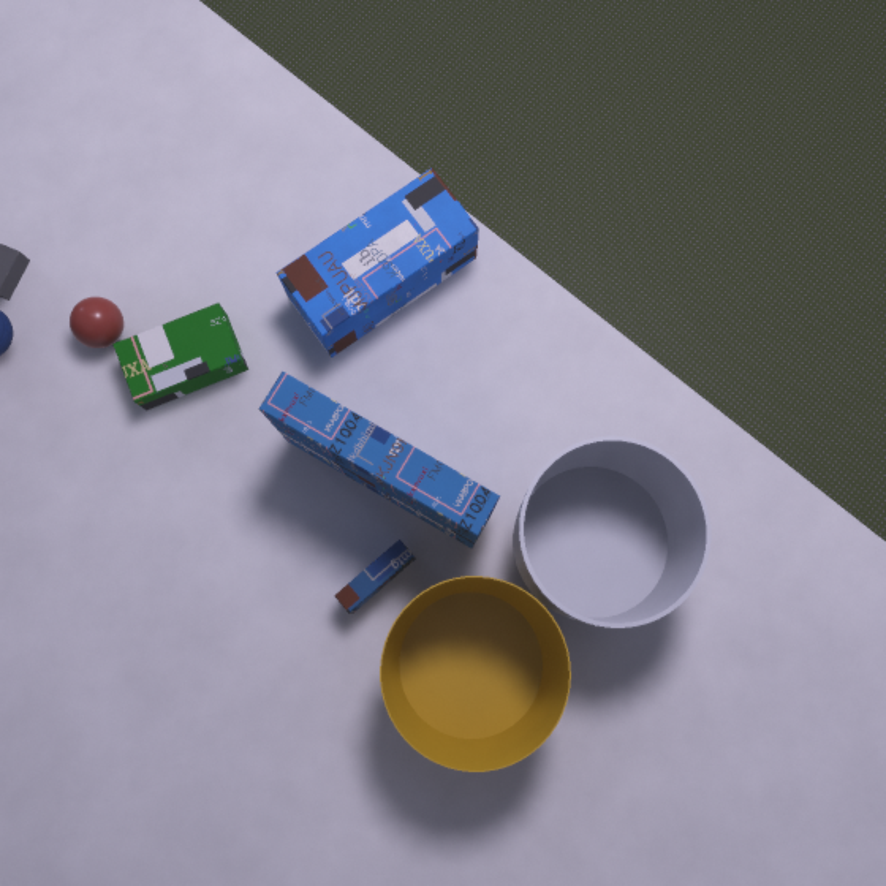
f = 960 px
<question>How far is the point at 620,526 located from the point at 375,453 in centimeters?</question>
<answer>Approximately 23.1cm.</answer>
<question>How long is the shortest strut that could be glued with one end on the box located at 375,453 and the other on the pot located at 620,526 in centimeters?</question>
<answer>Approximately 1.7cm.</answer>
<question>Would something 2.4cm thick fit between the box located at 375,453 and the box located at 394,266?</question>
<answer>Yep.</answer>
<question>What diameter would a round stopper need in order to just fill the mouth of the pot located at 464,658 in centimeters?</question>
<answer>Approximately 13.0cm.</answer>
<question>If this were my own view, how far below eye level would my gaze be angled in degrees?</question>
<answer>Approximately 80 degrees.</answer>
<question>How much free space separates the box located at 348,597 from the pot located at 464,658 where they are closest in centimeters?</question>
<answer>Approximately 3.0cm.</answer>
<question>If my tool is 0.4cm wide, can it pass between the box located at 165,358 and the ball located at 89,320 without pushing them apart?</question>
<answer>Yep.</answer>
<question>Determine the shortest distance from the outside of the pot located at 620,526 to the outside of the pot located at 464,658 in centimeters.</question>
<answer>Approximately 0.5cm.</answer>
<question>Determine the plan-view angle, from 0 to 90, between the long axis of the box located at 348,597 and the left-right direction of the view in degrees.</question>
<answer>Approximately 41 degrees.</answer>
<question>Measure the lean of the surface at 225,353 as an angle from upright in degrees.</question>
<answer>Approximately 89 degrees.</answer>
